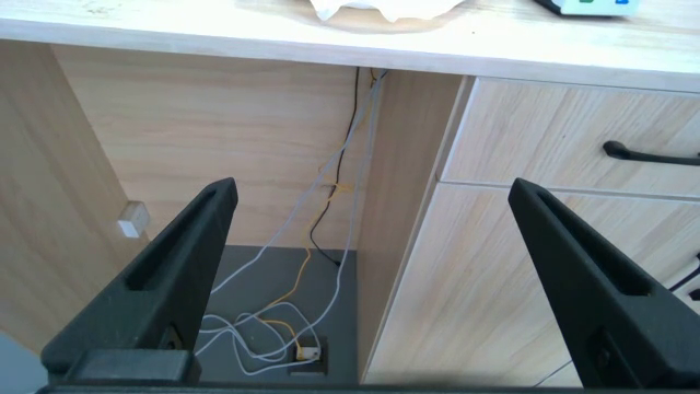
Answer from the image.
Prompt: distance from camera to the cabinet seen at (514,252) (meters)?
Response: 0.459 m.

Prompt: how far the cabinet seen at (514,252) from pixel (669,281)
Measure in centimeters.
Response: 24.7 cm.

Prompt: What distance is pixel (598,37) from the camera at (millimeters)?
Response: 328 mm.

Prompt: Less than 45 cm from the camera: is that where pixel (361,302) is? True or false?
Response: False.

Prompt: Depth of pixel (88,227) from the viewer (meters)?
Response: 0.967 m.

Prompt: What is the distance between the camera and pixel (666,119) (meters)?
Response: 0.308 m.

